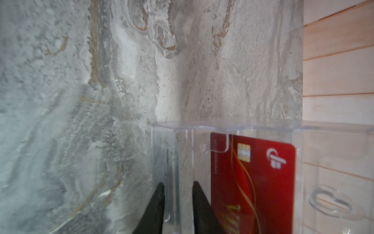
> Before grasping, in my camera's picture, do I need to go up or down to point straight at the red VIP card @ (253,182)?
up
> Estimate the camera's range to the red VIP card @ (253,182). (Unit: centimetres)
8.3
> Can you see if the red VIP card @ (253,182) is left of the fingertips? Reply YES or NO.
NO
